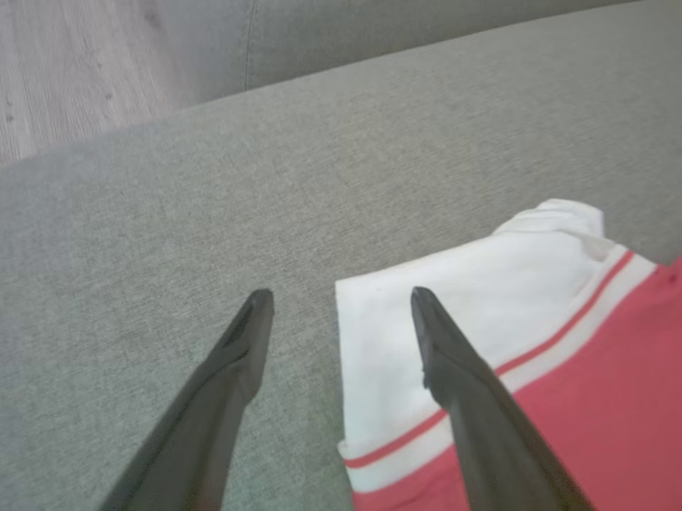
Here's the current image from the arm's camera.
Distance of the spot at pixel (x=105, y=24) from the lens?
0.651 metres.
Work out how far the spot at pixel (x=406, y=46) is from the camera's viewpoint.
0.335 metres, roughly.
Measured from the camera, is the spot at pixel (x=592, y=145) farther than the spot at pixel (x=528, y=299)? True or false?
True
what is distance of the spot at pixel (x=652, y=474) to the camera
It's roughly 0.124 metres from the lens.
Find the distance between the spot at pixel (x=652, y=474) and the spot at pixel (x=105, y=24).
approx 0.935 metres
Quick one: the spot at pixel (x=277, y=478) or the spot at pixel (x=250, y=360), which is farther out from the camera?
The spot at pixel (x=277, y=478) sits farther back.
How far does the spot at pixel (x=406, y=46) sit from the spot at pixel (x=528, y=299)?
I get 0.292 metres.
